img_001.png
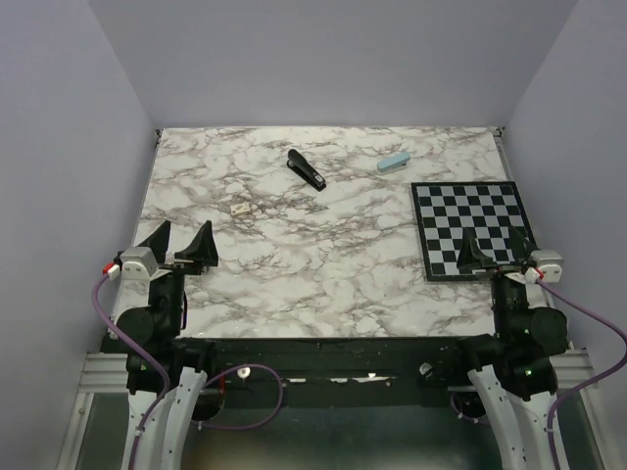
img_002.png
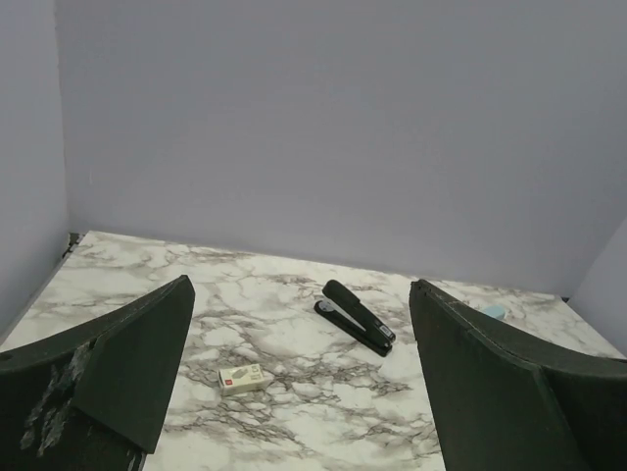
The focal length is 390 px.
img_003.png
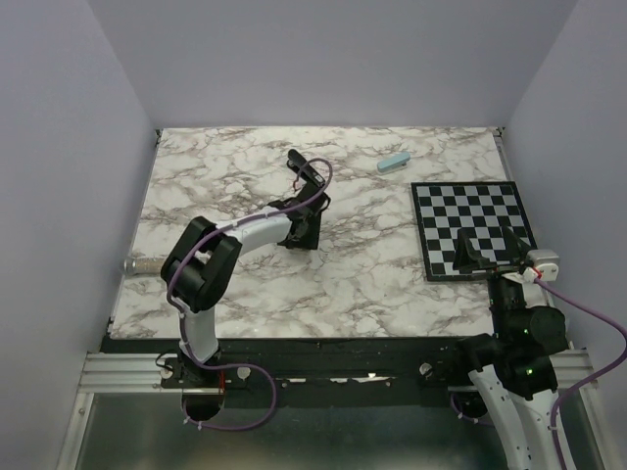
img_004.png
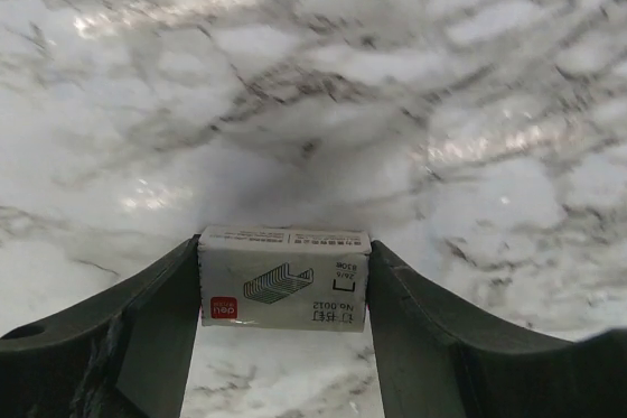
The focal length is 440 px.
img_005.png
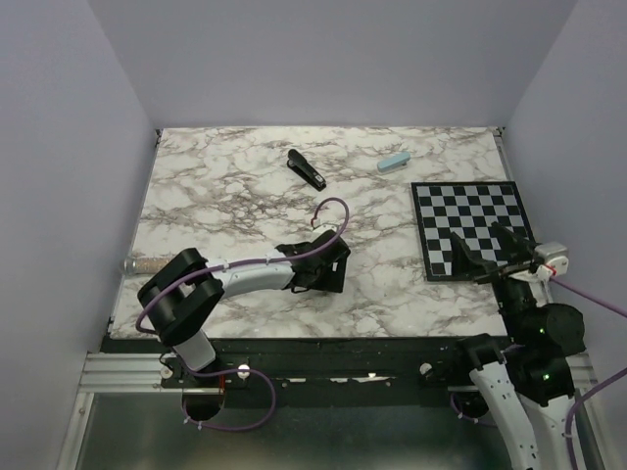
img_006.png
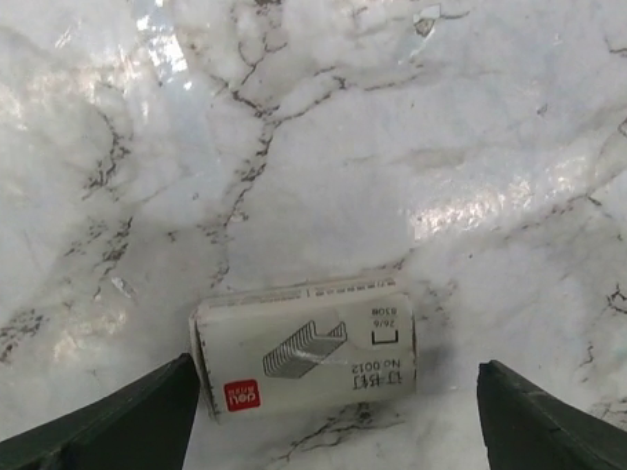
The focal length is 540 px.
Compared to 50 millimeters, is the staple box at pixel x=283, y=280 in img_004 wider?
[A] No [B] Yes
A

